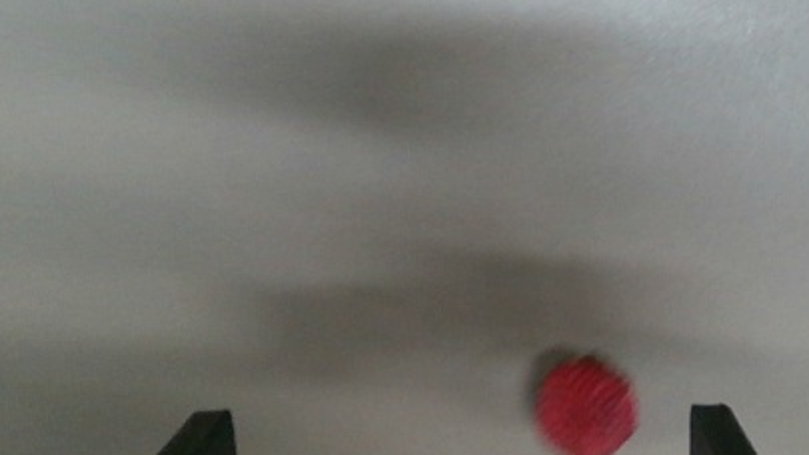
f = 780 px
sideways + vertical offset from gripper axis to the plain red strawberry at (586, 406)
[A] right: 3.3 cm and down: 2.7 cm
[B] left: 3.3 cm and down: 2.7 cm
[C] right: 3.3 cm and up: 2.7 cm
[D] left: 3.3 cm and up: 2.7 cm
[A] right: 3.3 cm and down: 2.7 cm
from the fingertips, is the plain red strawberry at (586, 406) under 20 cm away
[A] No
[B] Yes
[B] Yes
